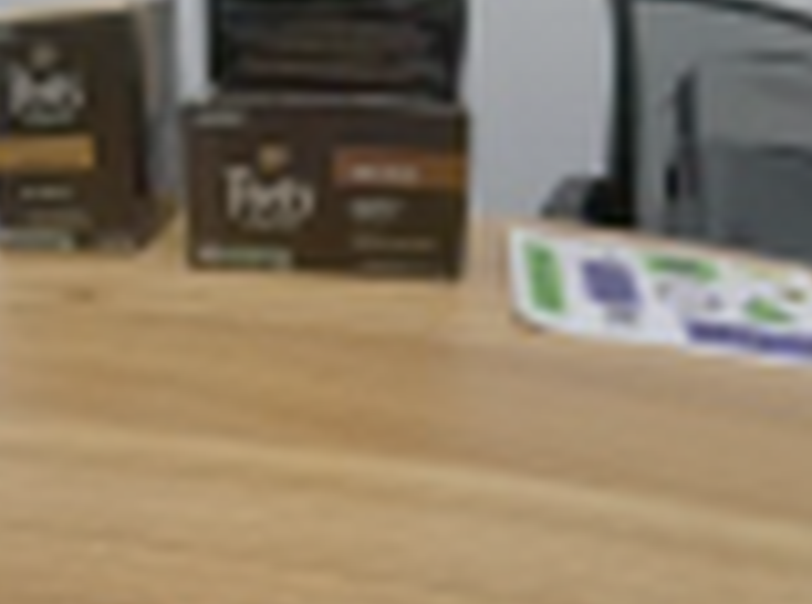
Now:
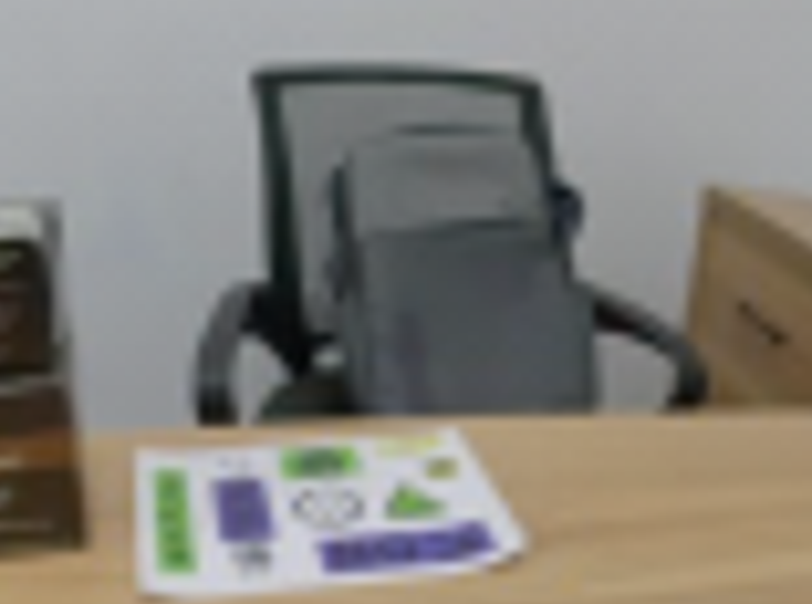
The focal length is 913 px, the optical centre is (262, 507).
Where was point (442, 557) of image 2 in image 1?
[795, 352]
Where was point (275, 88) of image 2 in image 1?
out of view
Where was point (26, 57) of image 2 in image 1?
out of view
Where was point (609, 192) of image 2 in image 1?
out of view
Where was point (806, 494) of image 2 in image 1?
out of view
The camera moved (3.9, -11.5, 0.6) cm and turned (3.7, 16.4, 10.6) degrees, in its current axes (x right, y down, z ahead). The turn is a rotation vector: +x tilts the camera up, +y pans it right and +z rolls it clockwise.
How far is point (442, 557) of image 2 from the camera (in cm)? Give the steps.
Match in image 1: (795, 352)
Lens distortion: too large to triangulate
Estimated depth ≈ 46.9 cm
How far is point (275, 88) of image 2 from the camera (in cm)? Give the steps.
Match in image 1: out of view, so can't triangulate
Estimated depth ≈ 116.6 cm
